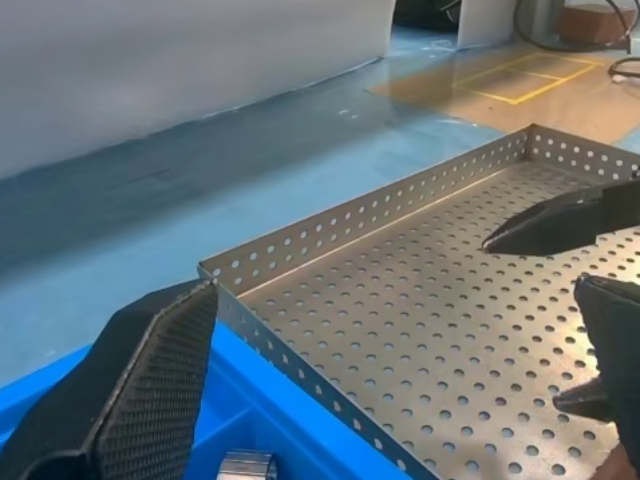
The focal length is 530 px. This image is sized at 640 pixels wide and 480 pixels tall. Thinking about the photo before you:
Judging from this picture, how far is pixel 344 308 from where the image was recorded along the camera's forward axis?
35.5 centimetres

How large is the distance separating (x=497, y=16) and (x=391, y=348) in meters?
0.872

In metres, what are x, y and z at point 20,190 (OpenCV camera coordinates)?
(-0.299, -0.050, 0.529)

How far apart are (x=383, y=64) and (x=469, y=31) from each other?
0.655 feet

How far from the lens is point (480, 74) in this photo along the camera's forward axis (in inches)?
32.73

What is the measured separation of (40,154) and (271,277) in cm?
34.4

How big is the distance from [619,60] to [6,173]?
0.905 m

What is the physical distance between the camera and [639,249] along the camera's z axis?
39.8 centimetres

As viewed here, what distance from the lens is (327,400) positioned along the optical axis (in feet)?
0.834

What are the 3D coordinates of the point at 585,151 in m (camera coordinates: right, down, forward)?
(0.263, -0.088, 0.501)

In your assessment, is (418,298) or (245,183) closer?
(418,298)

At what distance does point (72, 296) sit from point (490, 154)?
0.392 m

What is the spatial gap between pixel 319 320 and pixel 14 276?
242mm

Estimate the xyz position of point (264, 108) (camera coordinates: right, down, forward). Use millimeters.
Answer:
(-75, -180, 719)

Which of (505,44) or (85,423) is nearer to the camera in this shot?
(85,423)

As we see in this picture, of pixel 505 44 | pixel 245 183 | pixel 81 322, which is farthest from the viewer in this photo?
pixel 505 44

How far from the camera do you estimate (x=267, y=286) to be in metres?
0.380

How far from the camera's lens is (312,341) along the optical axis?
12.90 inches

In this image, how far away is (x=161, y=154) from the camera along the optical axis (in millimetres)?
595

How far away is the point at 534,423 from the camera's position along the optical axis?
26.5 centimetres

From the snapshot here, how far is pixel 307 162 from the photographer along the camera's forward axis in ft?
1.853

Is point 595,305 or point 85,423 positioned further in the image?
point 595,305

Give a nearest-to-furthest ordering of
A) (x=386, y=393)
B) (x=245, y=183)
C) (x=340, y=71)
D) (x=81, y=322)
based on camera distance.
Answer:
(x=386, y=393) < (x=81, y=322) < (x=245, y=183) < (x=340, y=71)
